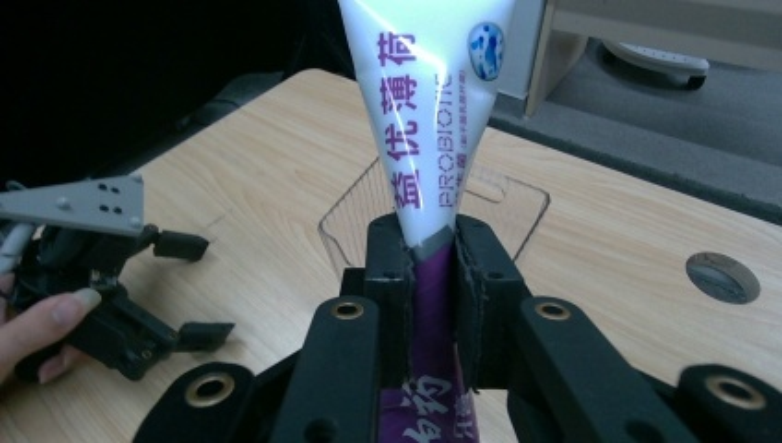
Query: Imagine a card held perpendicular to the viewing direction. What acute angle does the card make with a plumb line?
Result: 48°
